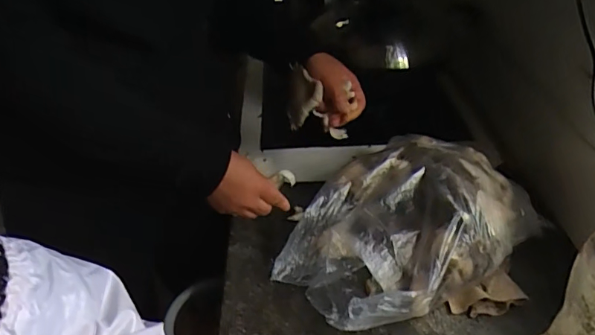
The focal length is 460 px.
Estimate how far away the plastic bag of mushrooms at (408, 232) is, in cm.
63.4
